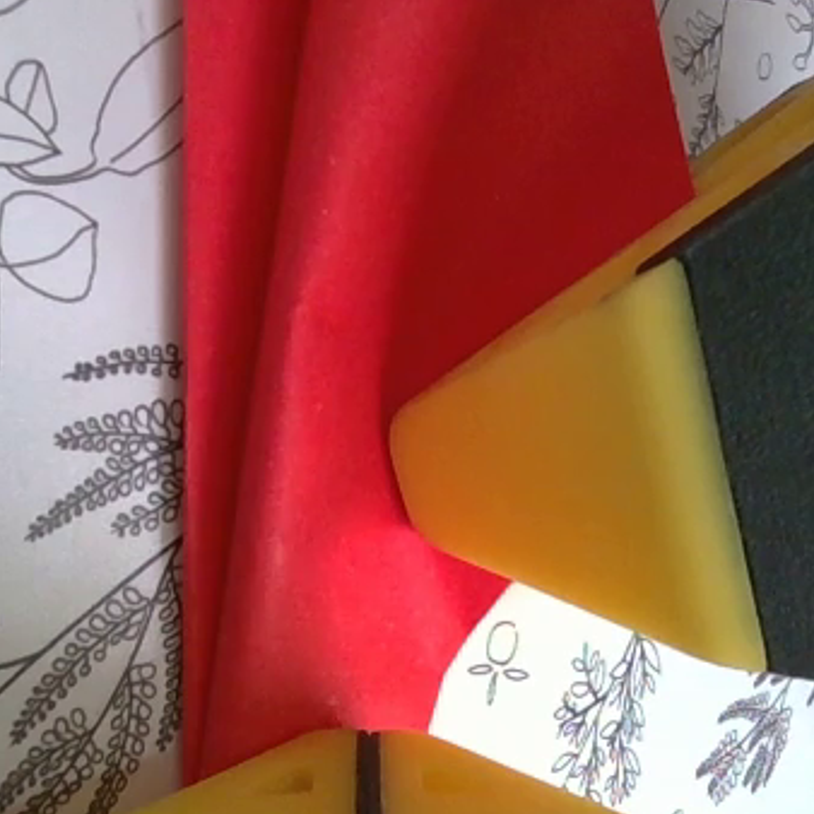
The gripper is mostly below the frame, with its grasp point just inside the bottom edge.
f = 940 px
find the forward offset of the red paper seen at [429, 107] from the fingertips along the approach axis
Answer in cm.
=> About 3.9 cm
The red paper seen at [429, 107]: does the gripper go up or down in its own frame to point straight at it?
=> Up
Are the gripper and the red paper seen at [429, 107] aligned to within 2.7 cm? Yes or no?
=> No
